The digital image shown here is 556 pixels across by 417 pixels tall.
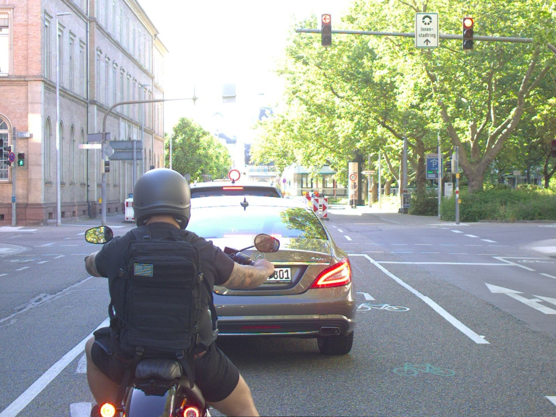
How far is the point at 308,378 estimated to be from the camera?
379 inches

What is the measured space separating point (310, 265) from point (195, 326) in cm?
492

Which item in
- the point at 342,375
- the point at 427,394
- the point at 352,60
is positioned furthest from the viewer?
the point at 352,60

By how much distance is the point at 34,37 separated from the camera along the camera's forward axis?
158 ft

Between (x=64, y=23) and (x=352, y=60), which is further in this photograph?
(x=352, y=60)

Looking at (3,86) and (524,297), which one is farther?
(3,86)

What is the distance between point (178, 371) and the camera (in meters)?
4.89

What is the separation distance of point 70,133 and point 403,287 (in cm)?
3238

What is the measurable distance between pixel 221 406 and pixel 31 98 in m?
44.4

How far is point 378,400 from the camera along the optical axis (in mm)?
8629

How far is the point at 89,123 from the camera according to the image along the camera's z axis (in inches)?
2269

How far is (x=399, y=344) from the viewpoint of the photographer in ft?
38.8

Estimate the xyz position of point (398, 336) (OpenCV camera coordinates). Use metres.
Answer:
(1.24, 1.31, 12.28)

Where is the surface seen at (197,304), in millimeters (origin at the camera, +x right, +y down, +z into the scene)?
(-333, 392, 4900)

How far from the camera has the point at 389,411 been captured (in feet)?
26.8

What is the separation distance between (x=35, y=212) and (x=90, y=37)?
13.1 meters

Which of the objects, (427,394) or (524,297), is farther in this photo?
(524,297)

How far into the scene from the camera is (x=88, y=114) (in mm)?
57423

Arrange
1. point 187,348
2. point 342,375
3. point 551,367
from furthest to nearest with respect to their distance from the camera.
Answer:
point 551,367
point 342,375
point 187,348

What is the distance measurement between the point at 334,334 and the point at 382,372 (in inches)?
21.1

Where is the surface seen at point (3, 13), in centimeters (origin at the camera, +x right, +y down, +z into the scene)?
(-1116, -786, 4834)

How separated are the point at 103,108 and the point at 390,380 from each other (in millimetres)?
52420

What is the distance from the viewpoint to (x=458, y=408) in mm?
8453
